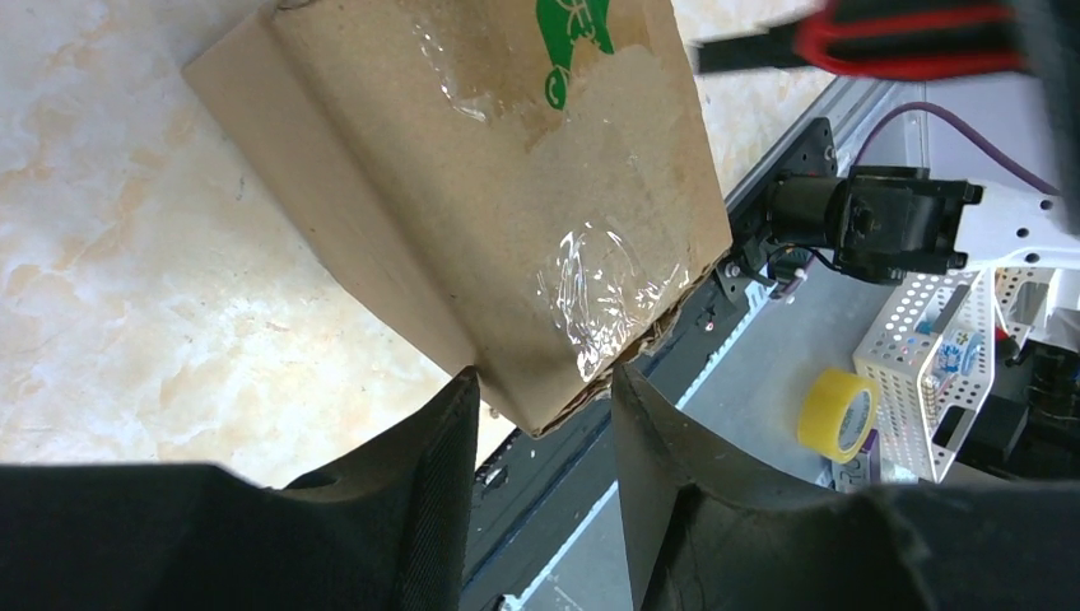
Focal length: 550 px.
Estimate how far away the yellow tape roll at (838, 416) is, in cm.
65.4
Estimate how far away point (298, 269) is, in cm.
27.4
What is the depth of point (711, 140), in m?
0.444
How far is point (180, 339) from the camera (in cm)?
25.0
